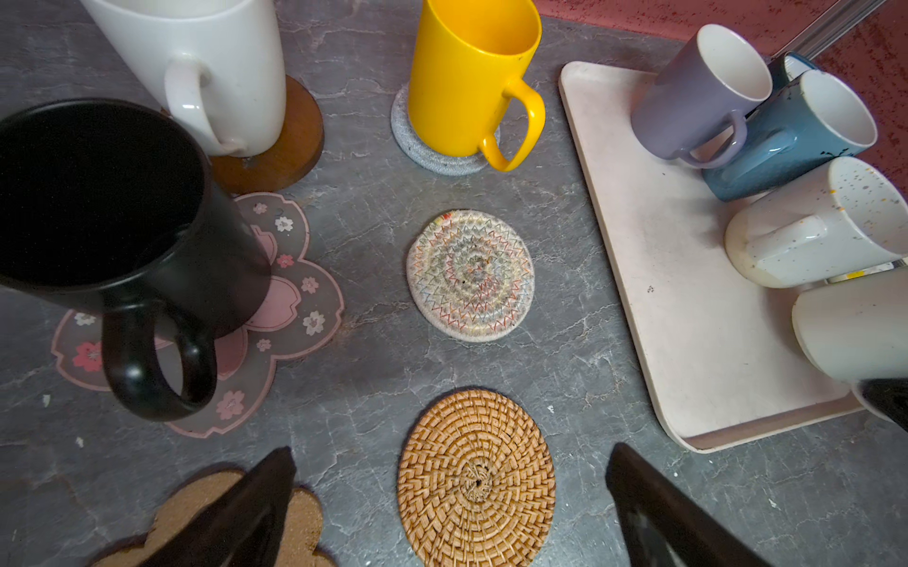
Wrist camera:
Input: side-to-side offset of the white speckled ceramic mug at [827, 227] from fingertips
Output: The horizontal offset in the image from the tool tip to the white speckled ceramic mug at [827, 227] is 30.8 cm right.
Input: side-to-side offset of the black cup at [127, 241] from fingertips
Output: The horizontal offset in the image from the tool tip to the black cup at [127, 241] is 18.8 cm left.
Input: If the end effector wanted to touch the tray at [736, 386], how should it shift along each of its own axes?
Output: In the end effector's own frame, reaching the tray at [736, 386] takes a move of 26.0 cm right, 12.1 cm down and 15.3 cm forward.
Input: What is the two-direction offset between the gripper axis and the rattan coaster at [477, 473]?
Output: The in-plane displacement from the gripper axis to the rattan coaster at [477, 473] amounts to 1.9 cm right and 11.3 cm down.
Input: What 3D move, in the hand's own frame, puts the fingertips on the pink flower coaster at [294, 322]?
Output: The fingertips will meet the pink flower coaster at [294, 322] after a gripper-frame move of 10.3 cm left, 3.2 cm down and 12.1 cm forward.
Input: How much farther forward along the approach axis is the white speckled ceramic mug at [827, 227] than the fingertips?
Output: The approach-axis offset between the TCP and the white speckled ceramic mug at [827, 227] is 18.4 cm.
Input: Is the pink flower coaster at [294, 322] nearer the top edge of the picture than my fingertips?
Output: Yes.
